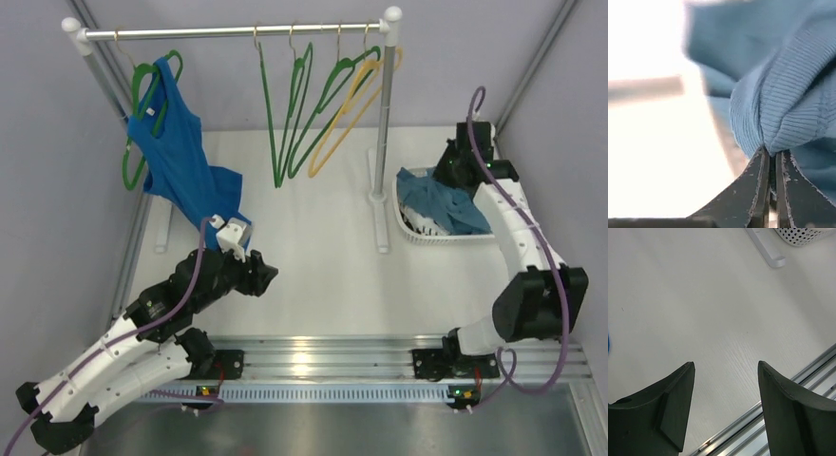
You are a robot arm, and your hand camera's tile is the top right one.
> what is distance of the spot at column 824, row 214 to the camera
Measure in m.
About 0.075 m from the camera.
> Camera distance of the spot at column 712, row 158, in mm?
Approximately 385 mm.
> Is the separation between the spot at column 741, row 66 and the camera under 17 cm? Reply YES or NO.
NO.
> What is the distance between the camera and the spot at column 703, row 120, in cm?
Looks like 38.5 cm.
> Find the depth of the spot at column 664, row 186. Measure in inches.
The depth is 16.4 in.
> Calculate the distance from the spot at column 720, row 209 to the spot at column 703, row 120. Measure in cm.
Best guess: 30.5 cm.
